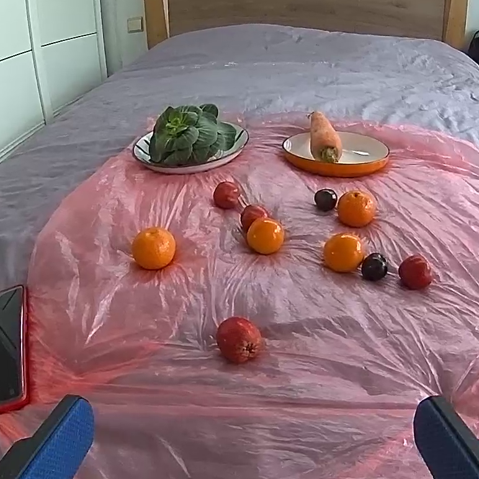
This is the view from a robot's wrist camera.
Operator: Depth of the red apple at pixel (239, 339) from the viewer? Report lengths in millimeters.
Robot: Close to 286 millimeters.
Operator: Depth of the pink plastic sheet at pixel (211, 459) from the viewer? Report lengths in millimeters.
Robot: Close to 228 millimeters.
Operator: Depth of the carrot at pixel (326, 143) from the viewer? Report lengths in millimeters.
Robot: Close to 522 millimeters.
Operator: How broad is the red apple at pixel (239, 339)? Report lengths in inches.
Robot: About 1.3 inches across.
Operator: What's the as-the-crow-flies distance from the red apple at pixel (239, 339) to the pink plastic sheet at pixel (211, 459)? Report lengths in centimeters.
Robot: It's about 9.4 centimeters.
